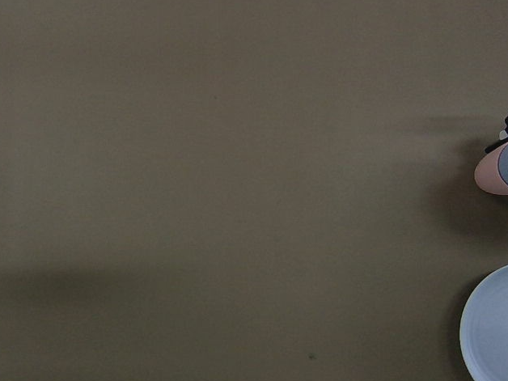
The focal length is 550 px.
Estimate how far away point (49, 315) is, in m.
0.843
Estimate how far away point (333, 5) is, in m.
0.894
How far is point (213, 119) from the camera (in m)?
0.878
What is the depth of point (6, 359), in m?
0.837
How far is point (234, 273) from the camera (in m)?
0.847
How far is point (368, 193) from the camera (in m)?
0.862
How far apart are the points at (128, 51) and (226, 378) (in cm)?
53.4
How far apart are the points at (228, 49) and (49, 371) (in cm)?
57.3
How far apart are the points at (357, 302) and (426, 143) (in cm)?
27.5
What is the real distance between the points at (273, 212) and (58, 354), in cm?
39.2
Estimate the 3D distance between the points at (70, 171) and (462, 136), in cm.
62.0
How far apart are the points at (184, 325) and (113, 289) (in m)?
0.120
